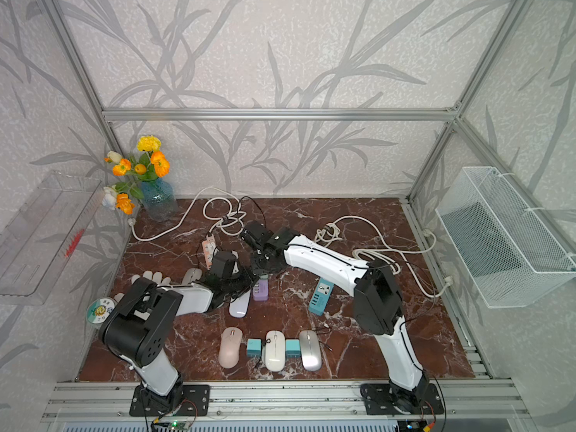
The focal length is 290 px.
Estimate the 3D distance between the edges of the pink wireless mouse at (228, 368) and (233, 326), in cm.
11.2
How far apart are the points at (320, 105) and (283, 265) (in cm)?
59.6
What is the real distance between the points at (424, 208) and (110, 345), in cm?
121.5
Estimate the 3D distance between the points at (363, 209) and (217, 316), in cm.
72.4
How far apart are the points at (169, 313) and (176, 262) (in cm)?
57.1
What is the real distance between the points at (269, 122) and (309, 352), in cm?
75.9
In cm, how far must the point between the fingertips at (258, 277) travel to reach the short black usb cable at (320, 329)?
24.9
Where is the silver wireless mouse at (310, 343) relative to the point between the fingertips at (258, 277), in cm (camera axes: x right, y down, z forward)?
15.2, 16.8, -11.8
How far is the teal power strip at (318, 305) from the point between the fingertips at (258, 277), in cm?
20.9
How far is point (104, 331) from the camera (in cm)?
47.8
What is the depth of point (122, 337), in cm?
47.3
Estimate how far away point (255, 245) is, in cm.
71.6
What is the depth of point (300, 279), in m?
0.988
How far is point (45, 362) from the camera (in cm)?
74.5
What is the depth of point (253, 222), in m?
0.731
